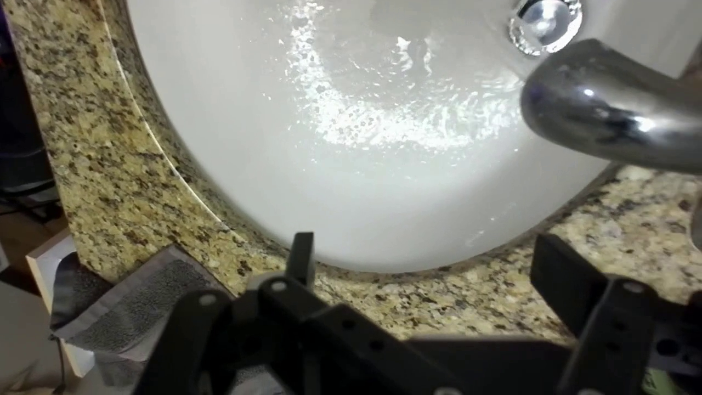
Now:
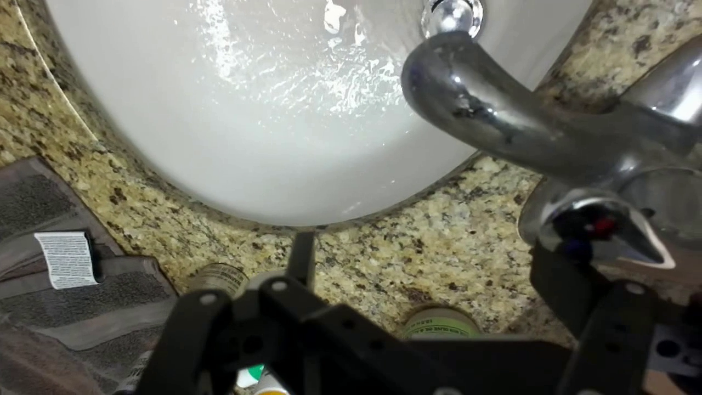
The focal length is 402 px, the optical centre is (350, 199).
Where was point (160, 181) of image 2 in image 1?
[279, 248]
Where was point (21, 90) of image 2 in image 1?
[155, 190]
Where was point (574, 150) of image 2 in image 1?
out of view
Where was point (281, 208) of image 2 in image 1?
[398, 255]
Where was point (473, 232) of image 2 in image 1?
[629, 251]
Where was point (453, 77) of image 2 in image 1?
[586, 92]
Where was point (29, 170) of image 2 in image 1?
[170, 257]
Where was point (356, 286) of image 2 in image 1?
[495, 327]
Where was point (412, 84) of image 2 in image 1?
[537, 111]
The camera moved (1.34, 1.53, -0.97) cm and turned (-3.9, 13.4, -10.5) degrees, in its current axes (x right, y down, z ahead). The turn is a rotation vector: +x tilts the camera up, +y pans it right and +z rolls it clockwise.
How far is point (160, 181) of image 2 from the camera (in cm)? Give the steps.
Same point in image 1: (279, 248)
Lens distortion: small
With the camera's turn undone = (279, 248) rotated by (3.9, -13.4, 10.5) degrees = (171, 199)
Shift in y = 199 - 181 = 18 px
Pixels from centre = 199 - 199 = 0 px
Depth = (focal length * move down - pixels from centre * move ahead) / shift = (402 * 1.53 - 0 * (-0.97)) / 18 = (615.06 - 0) / 18 = 615.06 / 18 = 34.2 cm
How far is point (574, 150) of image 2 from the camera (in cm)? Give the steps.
Same point in image 1: out of view, so can't triangulate
Depth ≈ 17.5 cm
